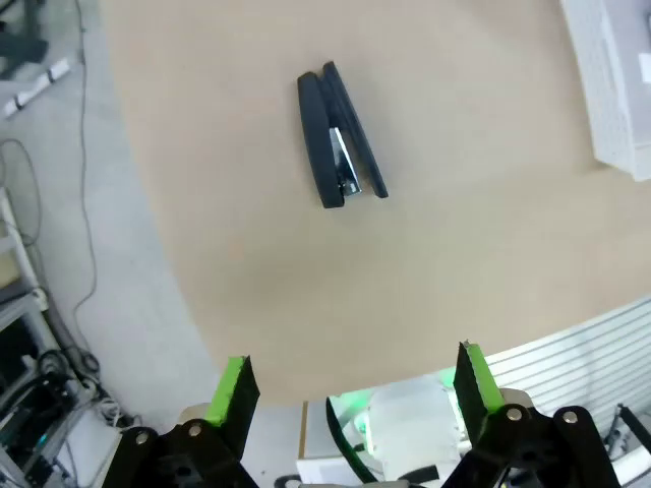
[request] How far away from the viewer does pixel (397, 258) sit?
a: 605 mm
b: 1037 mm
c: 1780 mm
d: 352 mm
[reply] d
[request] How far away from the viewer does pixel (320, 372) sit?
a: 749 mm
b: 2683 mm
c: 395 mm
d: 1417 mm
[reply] c
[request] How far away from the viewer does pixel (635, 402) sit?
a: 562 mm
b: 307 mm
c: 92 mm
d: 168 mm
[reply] a
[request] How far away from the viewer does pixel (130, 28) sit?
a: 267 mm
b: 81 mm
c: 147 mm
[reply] a
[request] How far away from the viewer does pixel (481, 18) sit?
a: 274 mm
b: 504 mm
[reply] a
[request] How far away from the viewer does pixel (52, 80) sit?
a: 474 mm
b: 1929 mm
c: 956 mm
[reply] c
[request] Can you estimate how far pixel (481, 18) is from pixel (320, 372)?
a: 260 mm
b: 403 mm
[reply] b
